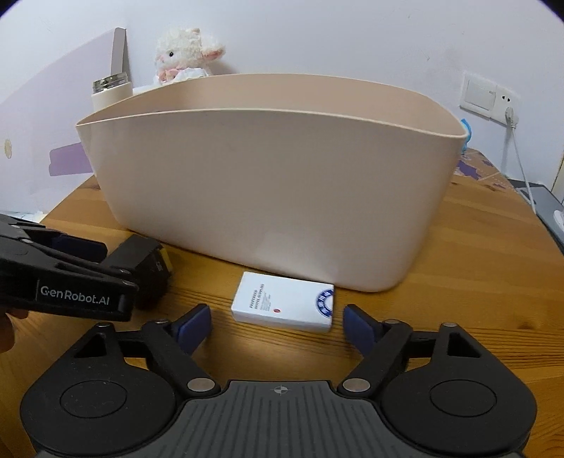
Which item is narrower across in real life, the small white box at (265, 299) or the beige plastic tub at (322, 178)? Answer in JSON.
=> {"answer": "small white box"}
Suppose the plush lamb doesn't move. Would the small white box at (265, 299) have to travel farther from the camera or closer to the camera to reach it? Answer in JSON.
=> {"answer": "farther"}
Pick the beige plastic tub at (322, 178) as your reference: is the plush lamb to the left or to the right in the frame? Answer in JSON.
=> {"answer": "left"}
